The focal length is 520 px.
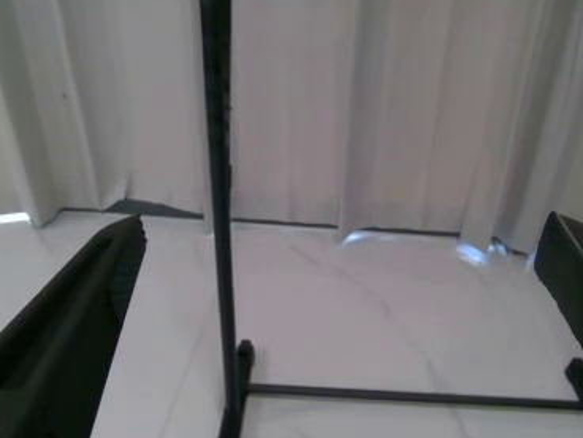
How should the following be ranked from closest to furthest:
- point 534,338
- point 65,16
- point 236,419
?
point 236,419
point 534,338
point 65,16

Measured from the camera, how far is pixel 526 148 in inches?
55.87

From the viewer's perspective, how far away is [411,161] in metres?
1.494

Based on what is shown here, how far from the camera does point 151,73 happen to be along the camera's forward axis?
144.2 centimetres

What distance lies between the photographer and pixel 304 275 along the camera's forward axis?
139.3 centimetres

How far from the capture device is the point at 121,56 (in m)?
1.434

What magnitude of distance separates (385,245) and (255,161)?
464mm

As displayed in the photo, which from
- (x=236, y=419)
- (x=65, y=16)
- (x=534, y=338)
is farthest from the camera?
(x=65, y=16)

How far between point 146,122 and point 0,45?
417 millimetres

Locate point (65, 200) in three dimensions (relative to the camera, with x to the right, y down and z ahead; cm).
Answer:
(-73.2, -5.7, 168.3)

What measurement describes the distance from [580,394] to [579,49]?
2.687ft

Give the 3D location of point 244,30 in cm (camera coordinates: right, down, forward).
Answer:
(-12.0, -49.0, 136.9)

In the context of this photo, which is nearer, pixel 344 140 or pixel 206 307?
pixel 206 307

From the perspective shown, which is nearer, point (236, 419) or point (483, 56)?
point (236, 419)

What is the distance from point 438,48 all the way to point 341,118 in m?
0.307

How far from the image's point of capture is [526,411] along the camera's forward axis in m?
0.990

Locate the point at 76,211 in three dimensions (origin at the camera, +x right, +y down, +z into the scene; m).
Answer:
(-0.691, -0.021, 1.670)

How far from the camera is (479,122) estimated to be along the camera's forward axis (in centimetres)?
141.4

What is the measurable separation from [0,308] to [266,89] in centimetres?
87.6

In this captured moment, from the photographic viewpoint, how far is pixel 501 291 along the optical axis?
136.2 centimetres

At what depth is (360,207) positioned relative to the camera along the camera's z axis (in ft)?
5.117

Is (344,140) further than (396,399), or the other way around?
(344,140)

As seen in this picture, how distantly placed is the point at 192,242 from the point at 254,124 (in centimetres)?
38.3
